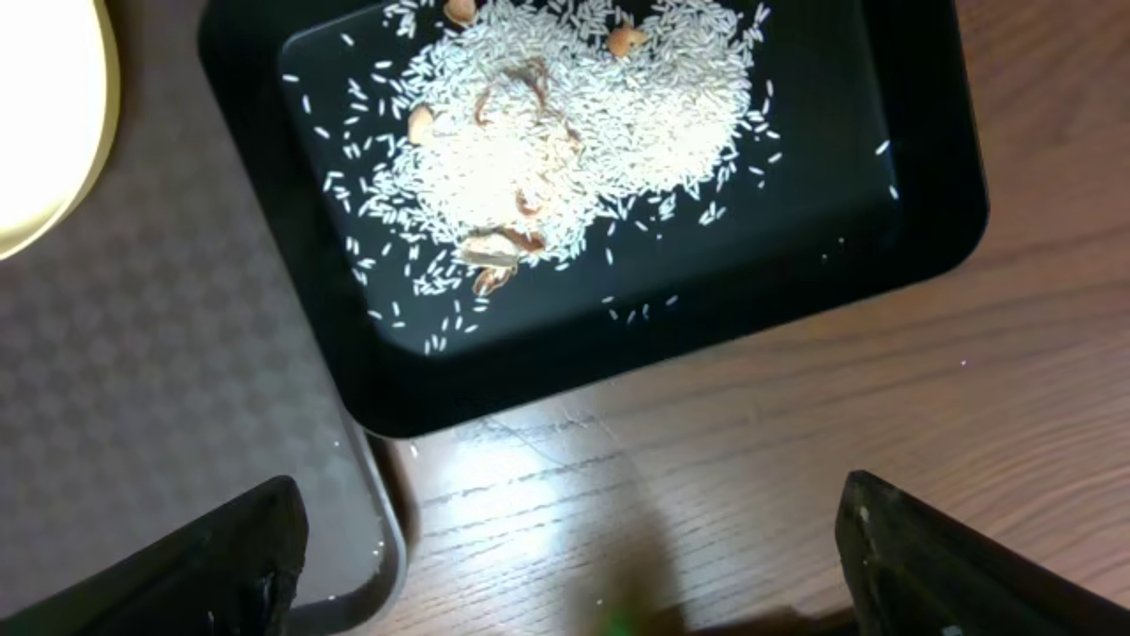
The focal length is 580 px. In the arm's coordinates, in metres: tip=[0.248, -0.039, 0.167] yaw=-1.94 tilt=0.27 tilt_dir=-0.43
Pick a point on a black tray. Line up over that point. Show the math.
Black tray: at (821, 244)
Going straight down, the gripper lands at: (555, 329)
Offset right in the picture ≈ 0.122 m
Offset up in the picture ≈ 0.041 m
Picture right, in the arm's axes = (cos(yaw), sin(yaw)) = (cos(-1.94), sin(-1.94)) = (-0.361, -0.933)
Picture up, in the arm's axes = (-sin(yaw), cos(yaw)) = (0.933, -0.361)
Move = offset right × picture right + offset up × picture up = 0.122 × (-0.361, -0.933) + 0.041 × (0.933, -0.361) = (-0.006, -0.129) m
New position = tip + move = (0.248, -0.039) + (-0.006, -0.129) = (0.242, -0.168) m
Distance to move = √((-0.006)² + (-0.129)²) = 0.129 m
Lined up to begin with (within 0.02 m)? 0.129 ≥ 0.02, so no
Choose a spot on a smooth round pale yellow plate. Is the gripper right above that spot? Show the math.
Smooth round pale yellow plate: at (57, 34)
Going straight down, the gripper lands at: (555, 329)
Offset right in the picture ≈ -0.211 m
Offset up in the picture ≈ 0.127 m
Picture right, in the arm's axes = (cos(yaw), sin(yaw)) = (cos(-1.94), sin(-1.94)) = (-0.361, -0.933)
Picture up, in the arm's axes = (-sin(yaw), cos(yaw)) = (0.933, -0.361)
Move = offset right × picture right + offset up × picture up = -0.211 × (-0.361, -0.933) + 0.127 × (0.933, -0.361) = (0.195, 0.151) m
New position = tip + move = (0.248, -0.039) + (0.195, 0.151) = (0.443, 0.112) m
Distance to move = √(0.195² + 0.151²) = 0.247 m
Lined up (within 0.02 m)? 0.247 ≥ 0.02, so no
